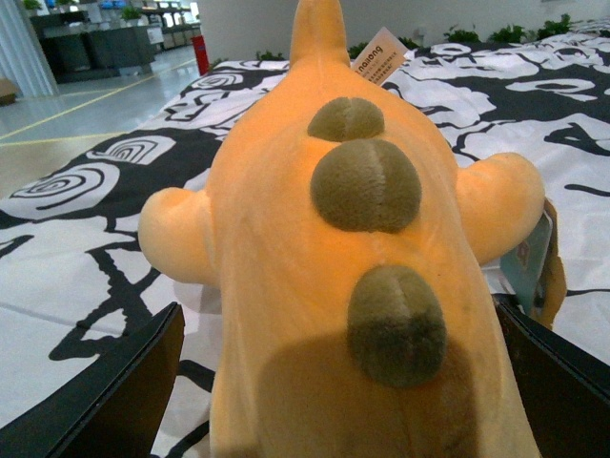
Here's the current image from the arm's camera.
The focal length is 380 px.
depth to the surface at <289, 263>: 76mm
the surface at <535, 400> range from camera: 84mm
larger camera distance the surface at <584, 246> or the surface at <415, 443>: the surface at <584, 246>
